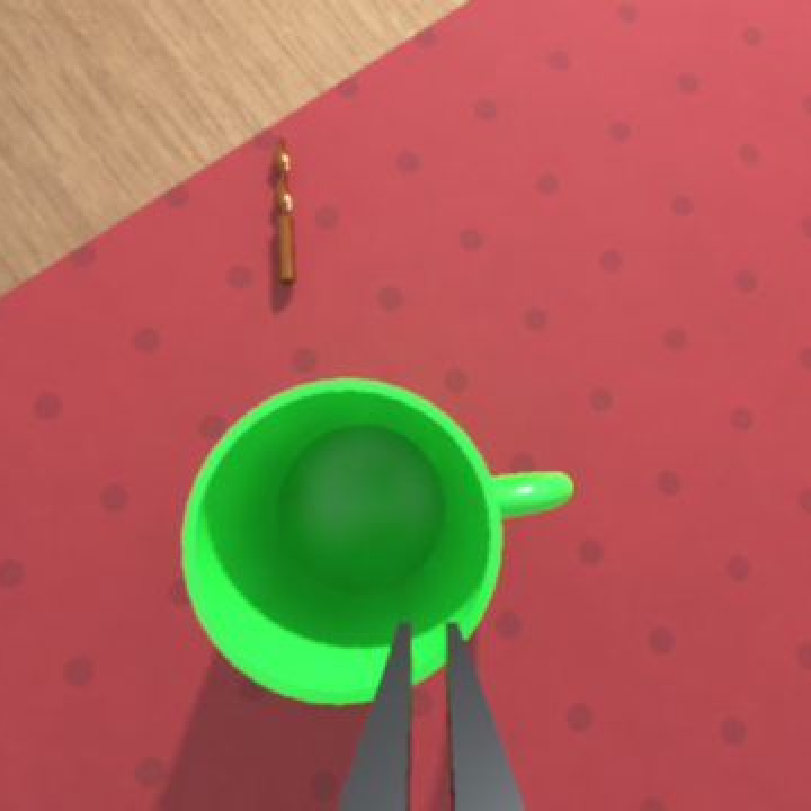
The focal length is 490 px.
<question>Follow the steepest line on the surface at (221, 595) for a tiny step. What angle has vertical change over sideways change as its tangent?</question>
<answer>90 deg</answer>
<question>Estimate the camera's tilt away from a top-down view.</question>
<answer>8 deg</answer>
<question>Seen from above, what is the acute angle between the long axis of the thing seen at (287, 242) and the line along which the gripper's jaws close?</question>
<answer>86 deg</answer>
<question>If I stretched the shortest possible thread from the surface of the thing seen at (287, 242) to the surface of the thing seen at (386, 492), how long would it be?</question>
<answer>3 in</answer>
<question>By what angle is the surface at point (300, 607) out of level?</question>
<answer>90 deg</answer>
